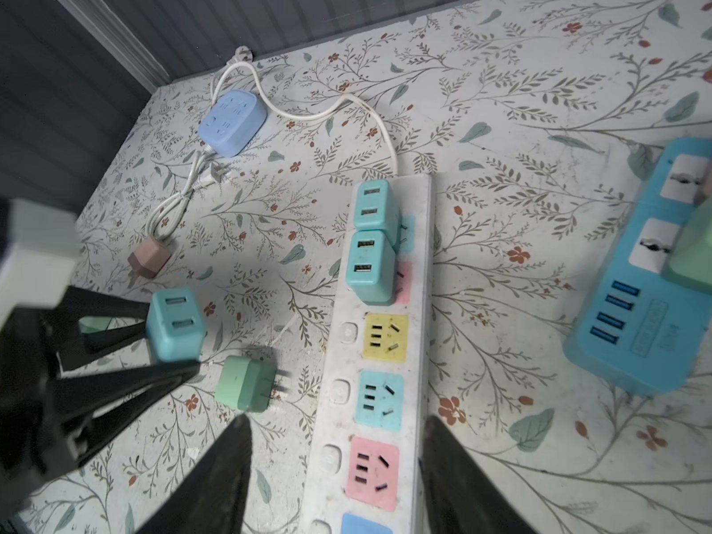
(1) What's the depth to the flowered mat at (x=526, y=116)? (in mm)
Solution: Roughly 299 mm
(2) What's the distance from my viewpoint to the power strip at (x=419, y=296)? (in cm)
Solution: Roughly 23.7 cm
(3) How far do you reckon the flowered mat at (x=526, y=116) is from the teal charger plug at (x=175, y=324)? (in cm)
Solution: Roughly 34.7 cm
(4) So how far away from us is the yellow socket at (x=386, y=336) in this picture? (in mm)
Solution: Roughly 235 mm
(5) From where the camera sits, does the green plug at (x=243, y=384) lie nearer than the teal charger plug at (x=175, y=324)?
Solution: No
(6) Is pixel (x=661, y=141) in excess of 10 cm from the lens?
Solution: Yes
